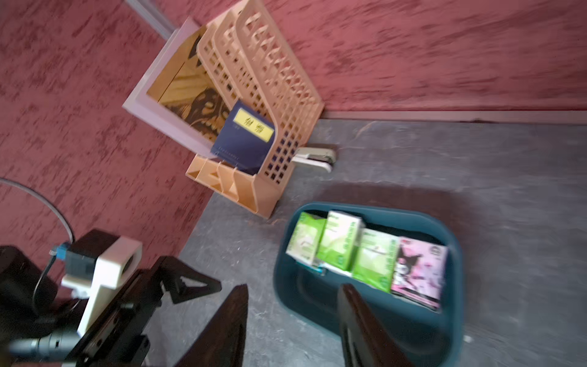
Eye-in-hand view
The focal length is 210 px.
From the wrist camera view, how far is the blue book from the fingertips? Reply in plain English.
Straight-line range from the fingertips to the blue book: 0.429 m.
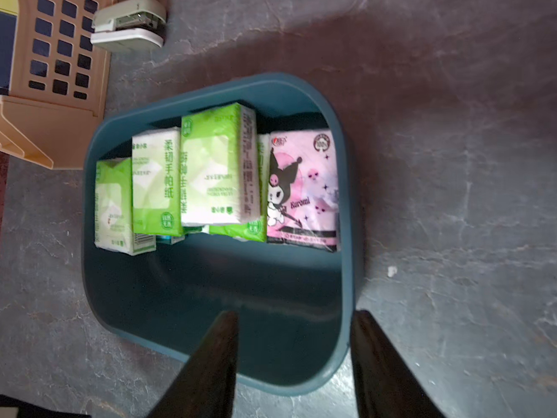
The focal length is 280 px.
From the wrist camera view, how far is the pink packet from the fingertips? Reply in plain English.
Straight-line range from the fingertips to the pink packet: 0.093 m.
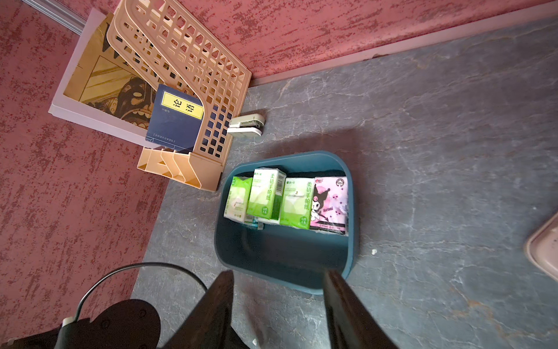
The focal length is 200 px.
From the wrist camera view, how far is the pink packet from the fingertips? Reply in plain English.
Straight-line range from the fingertips to the pink packet: 0.186 m.
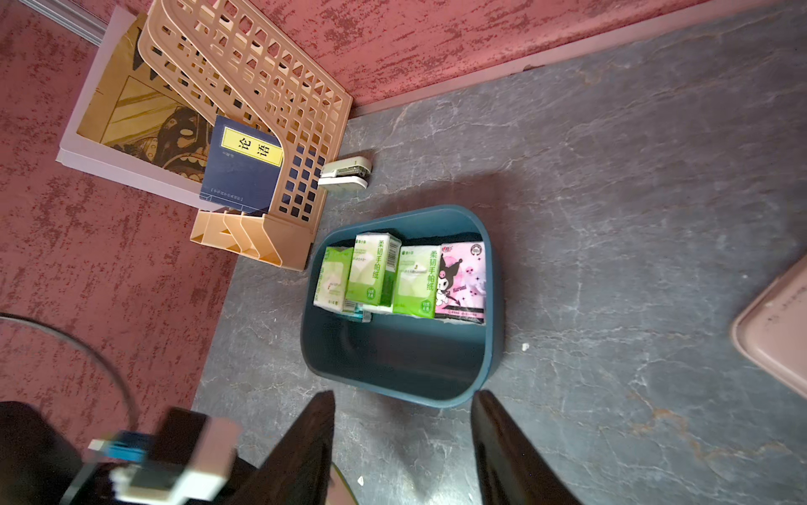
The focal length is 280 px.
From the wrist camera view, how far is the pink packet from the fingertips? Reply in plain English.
Straight-line range from the fingertips to the pink packet: 0.189 m.
